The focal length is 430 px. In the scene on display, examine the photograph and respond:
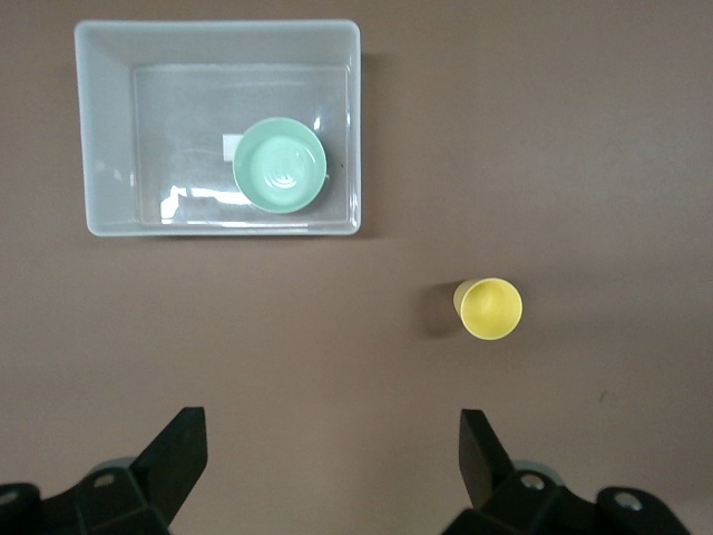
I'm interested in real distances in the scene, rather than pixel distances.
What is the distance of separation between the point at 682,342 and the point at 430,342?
37.0 cm

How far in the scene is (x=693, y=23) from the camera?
58.1 cm

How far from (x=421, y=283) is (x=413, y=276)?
15 mm

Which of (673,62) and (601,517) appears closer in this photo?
(601,517)

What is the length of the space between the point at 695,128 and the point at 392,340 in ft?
1.69

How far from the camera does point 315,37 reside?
0.51m

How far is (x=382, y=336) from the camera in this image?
0.62 metres

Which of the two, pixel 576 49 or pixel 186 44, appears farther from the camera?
pixel 576 49

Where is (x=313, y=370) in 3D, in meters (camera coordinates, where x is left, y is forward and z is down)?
(0.067, 0.619, 0.141)

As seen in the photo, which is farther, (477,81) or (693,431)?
(693,431)

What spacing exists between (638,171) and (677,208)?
79 mm

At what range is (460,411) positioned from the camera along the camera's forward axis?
63.0 cm

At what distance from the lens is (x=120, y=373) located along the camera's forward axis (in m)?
0.61

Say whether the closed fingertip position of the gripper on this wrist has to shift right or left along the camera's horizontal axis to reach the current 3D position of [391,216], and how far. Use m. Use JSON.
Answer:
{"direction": "right", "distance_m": 0.054}

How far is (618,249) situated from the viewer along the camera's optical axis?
2.001 ft

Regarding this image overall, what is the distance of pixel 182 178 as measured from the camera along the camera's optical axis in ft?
1.94

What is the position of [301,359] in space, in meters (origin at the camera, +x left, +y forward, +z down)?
(0.084, 0.618, 0.124)

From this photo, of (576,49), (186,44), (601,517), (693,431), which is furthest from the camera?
(693,431)

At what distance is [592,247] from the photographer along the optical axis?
0.61m

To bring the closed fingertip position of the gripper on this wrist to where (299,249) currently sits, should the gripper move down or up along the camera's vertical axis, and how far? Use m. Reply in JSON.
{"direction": "up", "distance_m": 0.095}

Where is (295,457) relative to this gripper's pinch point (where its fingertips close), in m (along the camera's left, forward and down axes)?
(0.084, 0.468, 0.210)

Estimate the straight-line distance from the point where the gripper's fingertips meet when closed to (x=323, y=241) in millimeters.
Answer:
453

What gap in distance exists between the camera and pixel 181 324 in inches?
24.01

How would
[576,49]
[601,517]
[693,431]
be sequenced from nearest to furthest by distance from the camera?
1. [601,517]
2. [576,49]
3. [693,431]

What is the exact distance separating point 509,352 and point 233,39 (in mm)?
550

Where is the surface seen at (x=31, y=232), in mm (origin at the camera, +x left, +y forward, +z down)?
(456, 594, -55)

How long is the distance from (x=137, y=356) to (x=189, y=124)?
334mm
